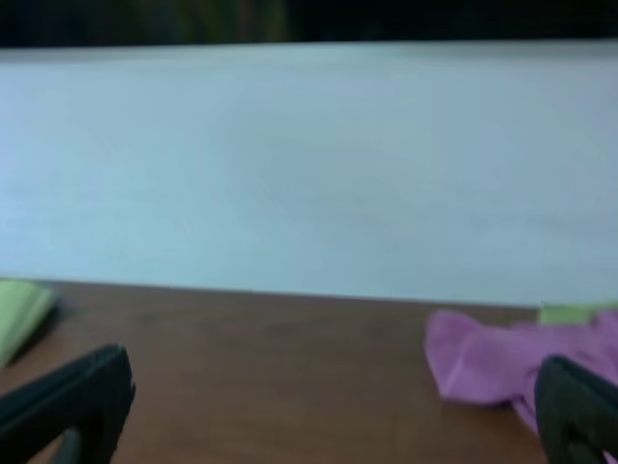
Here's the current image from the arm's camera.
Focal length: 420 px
The point at (171, 214) is farther from the camera than the point at (434, 375) by 8 inches.
The estimated depth of the point at (407, 321) from the camera is 23 inches.
Going straight from the point at (32, 214) to the point at (58, 346) covers 11 inches.
The distance from the camera to the point at (549, 36) is 20 inches.
From the lens, the point at (201, 39) is about 24 inches away.
Comparing the point at (32, 214) with the point at (58, 346), the object at greater depth is the point at (32, 214).
Straight-line distance, the point at (171, 214) to the point at (407, 321): 16 inches.
